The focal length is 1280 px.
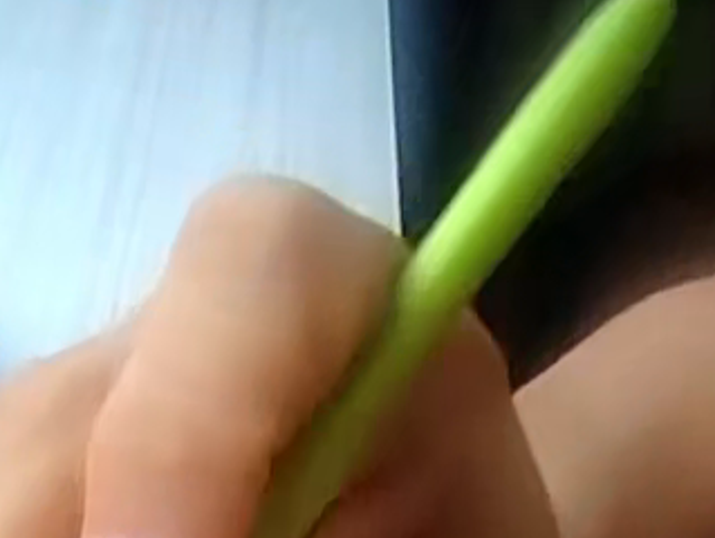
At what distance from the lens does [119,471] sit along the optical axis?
113mm

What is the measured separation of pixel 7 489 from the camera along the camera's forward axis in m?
0.12

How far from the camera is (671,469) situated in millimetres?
311

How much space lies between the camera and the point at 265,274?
116 millimetres

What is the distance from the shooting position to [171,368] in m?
0.11

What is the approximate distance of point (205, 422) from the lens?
0.368 feet

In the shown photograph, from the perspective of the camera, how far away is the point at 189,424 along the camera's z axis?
0.11 meters

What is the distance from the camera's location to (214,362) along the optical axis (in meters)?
0.11
